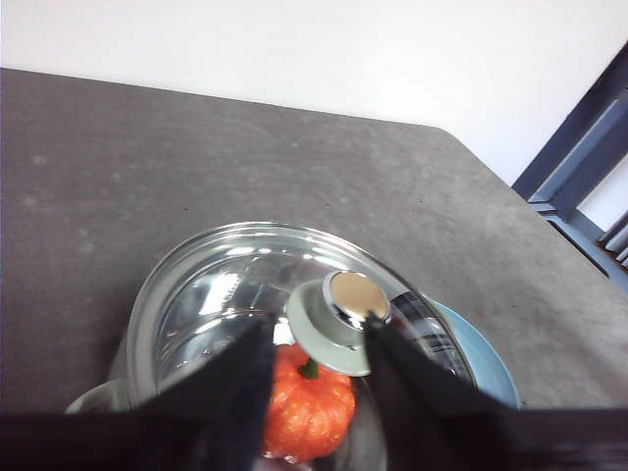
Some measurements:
**Question:** to avoid bumping into the lid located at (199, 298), should the gripper go left or right?
**Answer:** right

**Question:** If the robot picked up the orange pumpkin, which horizontal direction would it need to carry it to reach the lid?
**Answer:** left

**Question:** Judging by the image, which way, down or up, should the orange pumpkin go to reach the lid?
**Answer:** up

